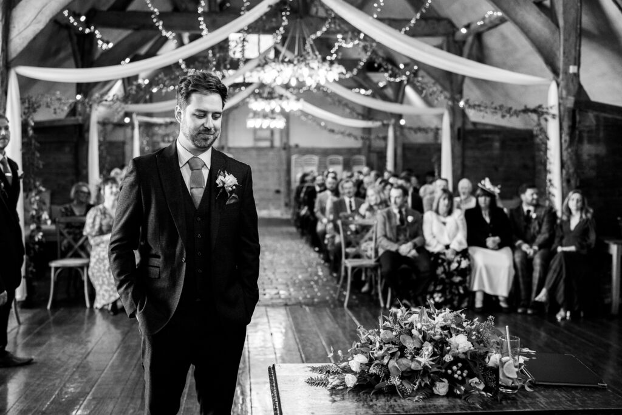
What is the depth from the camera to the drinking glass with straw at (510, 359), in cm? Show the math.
Opposite edges: (507, 326), (507, 393)
Actual size across the line of sight ≈ 25.0 cm
Size in pixels = 393 - 326 = 67 px
Focal length ≈ 680 px
Distance = focal length × actual size / size in pixels = 680 × 25.0 / 67 = 253.7 cm
